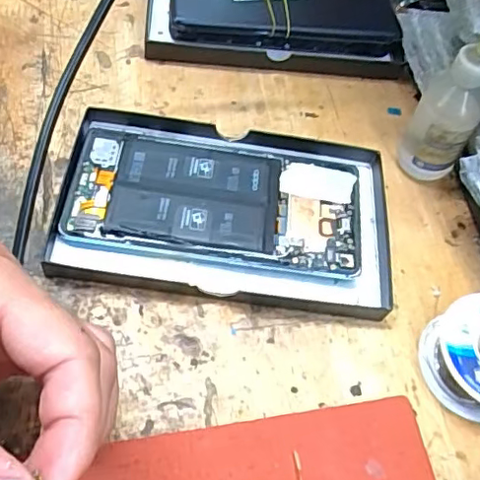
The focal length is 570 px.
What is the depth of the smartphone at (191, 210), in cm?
31.7
